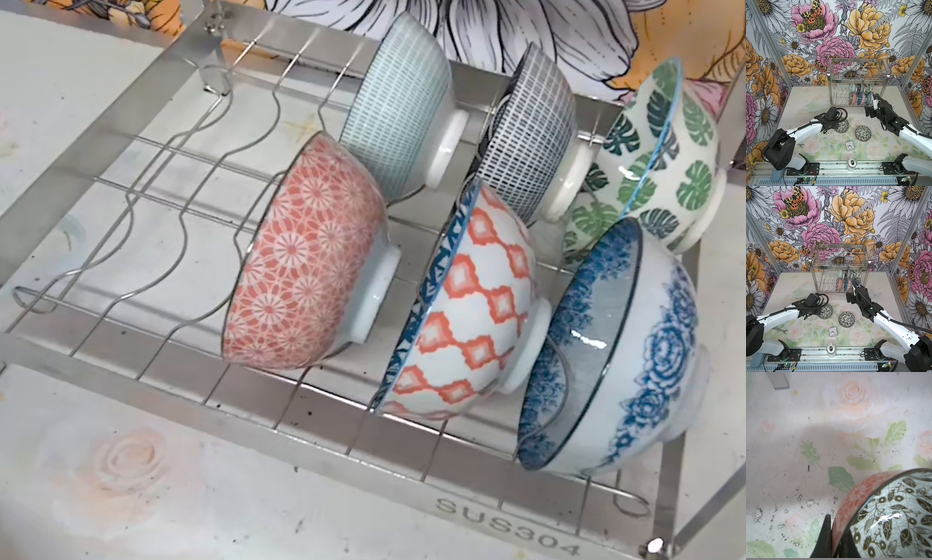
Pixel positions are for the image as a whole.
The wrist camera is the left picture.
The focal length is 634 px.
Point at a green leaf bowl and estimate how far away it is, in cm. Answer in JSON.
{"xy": [662, 155], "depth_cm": 31.1}
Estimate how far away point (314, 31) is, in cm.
47.5
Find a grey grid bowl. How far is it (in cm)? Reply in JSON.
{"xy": [529, 125], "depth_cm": 33.0}
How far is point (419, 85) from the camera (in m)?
0.348
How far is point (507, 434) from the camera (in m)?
0.361
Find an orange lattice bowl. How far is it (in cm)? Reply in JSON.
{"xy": [472, 311], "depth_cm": 25.7}
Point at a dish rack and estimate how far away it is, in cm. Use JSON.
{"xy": [506, 524], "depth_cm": 27.7}
